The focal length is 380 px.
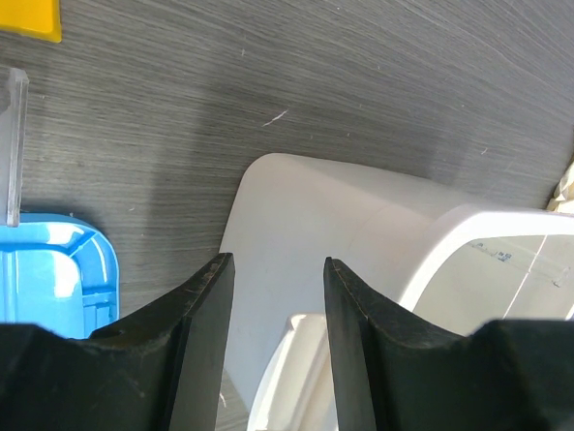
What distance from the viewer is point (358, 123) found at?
351mm

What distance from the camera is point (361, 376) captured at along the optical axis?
0.078 metres

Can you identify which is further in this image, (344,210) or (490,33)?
(490,33)

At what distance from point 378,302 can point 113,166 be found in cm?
20.6

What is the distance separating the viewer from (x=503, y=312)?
0.414 metres

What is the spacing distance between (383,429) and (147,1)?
0.239 meters

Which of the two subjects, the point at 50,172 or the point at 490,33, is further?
the point at 490,33

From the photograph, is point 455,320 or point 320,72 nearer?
point 320,72

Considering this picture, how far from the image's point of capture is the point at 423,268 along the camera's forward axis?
0.506 ft

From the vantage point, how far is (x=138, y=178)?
0.835ft

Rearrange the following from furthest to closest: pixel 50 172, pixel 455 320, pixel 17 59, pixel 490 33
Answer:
1. pixel 455 320
2. pixel 490 33
3. pixel 50 172
4. pixel 17 59

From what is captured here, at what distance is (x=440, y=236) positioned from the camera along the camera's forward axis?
15.6 centimetres

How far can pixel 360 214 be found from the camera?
0.203m

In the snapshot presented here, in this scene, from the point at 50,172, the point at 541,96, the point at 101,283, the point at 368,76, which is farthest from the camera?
the point at 541,96

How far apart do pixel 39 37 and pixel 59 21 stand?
0.013m

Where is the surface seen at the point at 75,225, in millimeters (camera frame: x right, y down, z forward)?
(-129, 6, 227)

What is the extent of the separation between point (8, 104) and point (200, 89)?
11.3 centimetres

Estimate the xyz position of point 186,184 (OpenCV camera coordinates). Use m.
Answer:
(-0.073, -0.022, 0.276)

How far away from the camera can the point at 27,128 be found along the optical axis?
20.7 centimetres

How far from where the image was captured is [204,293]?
9.8cm

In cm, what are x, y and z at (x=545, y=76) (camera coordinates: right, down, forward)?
(35.4, -18.9, 51.9)

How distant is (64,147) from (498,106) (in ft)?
1.585

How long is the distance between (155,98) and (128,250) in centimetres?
10.9
